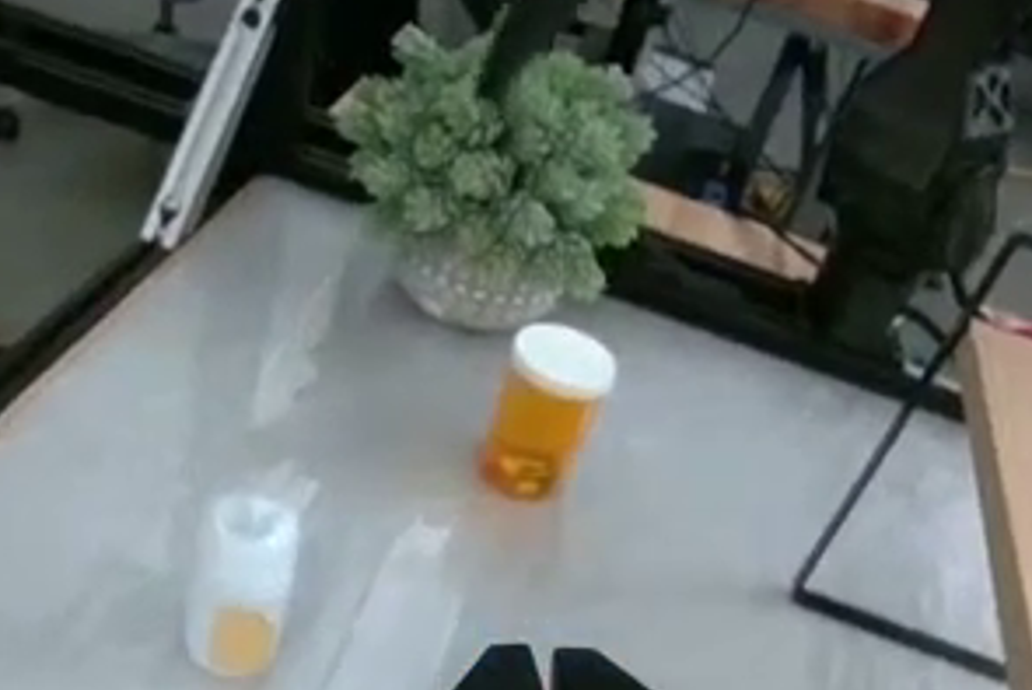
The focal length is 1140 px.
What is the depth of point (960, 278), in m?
0.631
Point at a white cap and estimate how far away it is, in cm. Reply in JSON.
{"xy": [561, 359], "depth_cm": 48.0}
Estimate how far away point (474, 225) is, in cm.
52.0
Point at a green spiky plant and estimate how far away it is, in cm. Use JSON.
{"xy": [491, 176], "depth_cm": 50.8}
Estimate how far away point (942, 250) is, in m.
0.606
